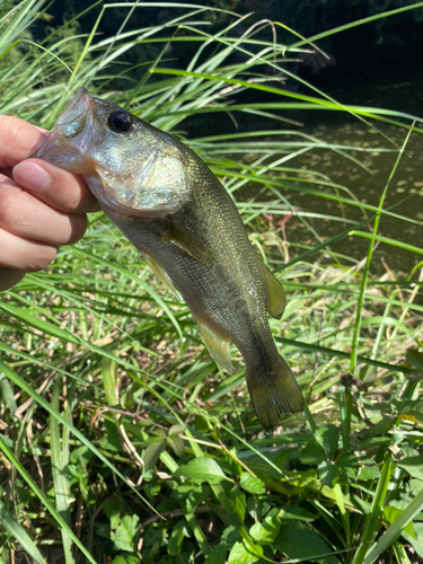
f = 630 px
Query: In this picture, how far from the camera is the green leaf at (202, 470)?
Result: I'd estimate 57.1 cm.
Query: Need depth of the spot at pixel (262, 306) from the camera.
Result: I'd say 53.6 cm.
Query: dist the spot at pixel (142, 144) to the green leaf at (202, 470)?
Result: Somewhere around 29.3 cm.
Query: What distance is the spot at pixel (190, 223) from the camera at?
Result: It's 49.6 cm away.
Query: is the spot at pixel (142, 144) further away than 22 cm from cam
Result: Yes
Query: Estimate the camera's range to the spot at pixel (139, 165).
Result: It's 48.9 cm away.
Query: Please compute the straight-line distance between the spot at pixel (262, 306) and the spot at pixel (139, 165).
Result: approx 15.6 cm
